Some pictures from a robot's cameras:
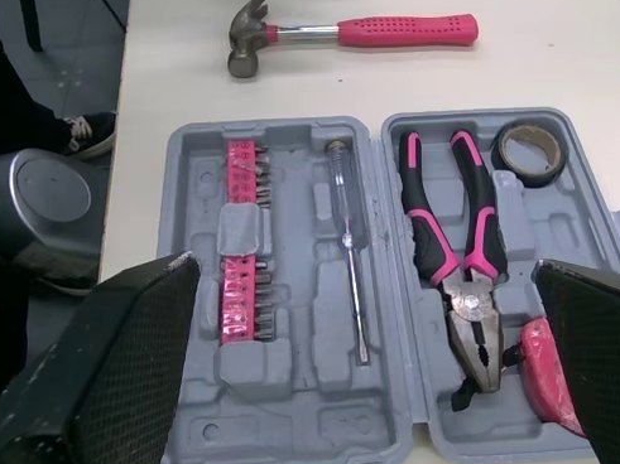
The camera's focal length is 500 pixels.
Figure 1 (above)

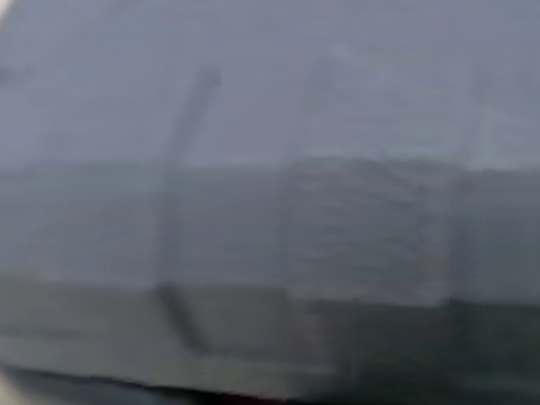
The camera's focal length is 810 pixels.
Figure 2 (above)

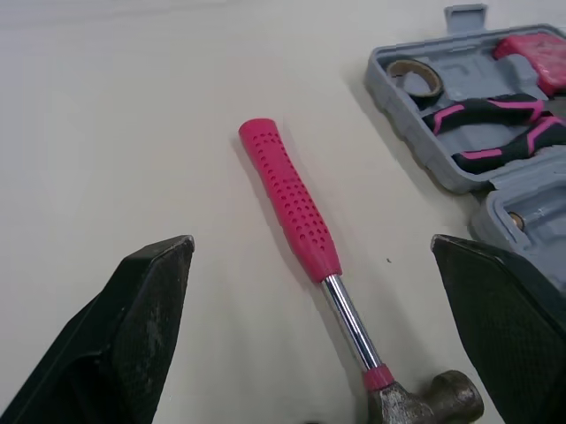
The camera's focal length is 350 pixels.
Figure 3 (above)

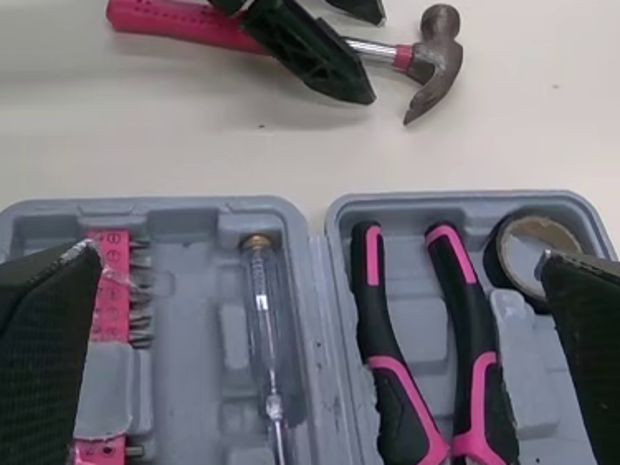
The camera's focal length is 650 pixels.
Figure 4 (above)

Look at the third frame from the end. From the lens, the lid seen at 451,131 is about 6.0 cm away.
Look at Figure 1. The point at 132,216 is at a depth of 29.5 cm.
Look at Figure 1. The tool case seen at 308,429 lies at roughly 22.9 cm from the camera.
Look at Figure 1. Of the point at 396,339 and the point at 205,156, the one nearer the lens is the point at 396,339.
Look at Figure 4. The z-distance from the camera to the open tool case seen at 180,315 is 24.0 cm.
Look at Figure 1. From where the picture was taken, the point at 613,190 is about 29.6 cm away.
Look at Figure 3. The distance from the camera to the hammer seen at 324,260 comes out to 16.7 cm.
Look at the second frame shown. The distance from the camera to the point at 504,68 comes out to 6.4 cm.
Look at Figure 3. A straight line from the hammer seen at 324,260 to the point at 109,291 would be 11.4 cm long.
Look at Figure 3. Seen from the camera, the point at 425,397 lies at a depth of 14.6 cm.
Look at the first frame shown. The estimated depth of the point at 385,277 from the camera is 24.9 cm.
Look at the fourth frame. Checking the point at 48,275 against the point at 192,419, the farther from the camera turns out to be the point at 192,419.
